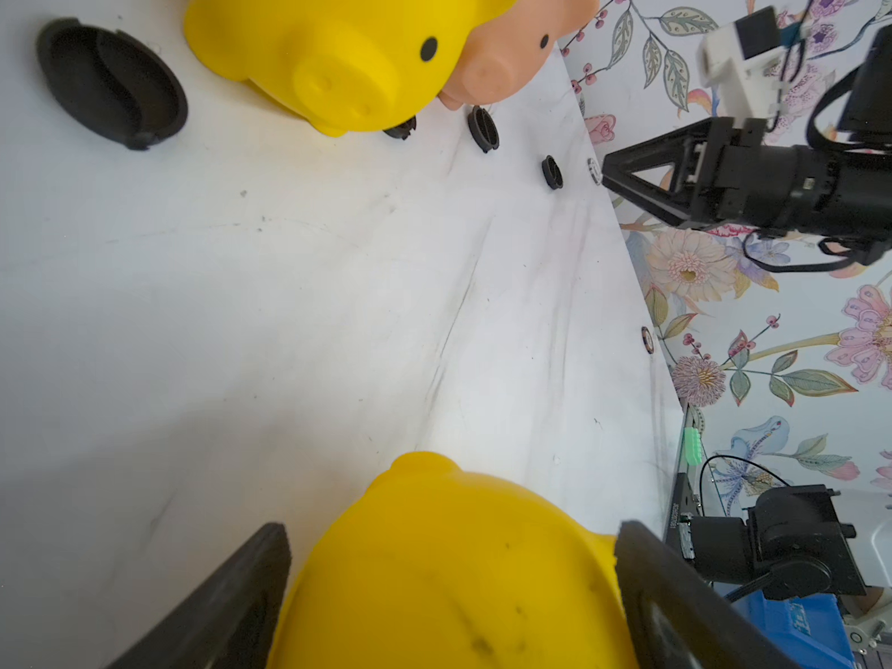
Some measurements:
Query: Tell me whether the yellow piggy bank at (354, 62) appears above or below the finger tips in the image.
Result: Above.
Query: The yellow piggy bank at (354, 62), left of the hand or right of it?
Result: Left.
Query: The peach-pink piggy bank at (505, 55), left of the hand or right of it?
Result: Right.
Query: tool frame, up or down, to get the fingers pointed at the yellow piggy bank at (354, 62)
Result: Up.
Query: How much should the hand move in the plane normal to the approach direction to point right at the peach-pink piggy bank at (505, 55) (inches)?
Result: 1.2 in right, then 4.8 in up.
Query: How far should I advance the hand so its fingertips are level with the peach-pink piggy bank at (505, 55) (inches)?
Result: 7.8 in.
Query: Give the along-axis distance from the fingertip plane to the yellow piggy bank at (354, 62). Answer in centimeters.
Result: 8.0 cm.
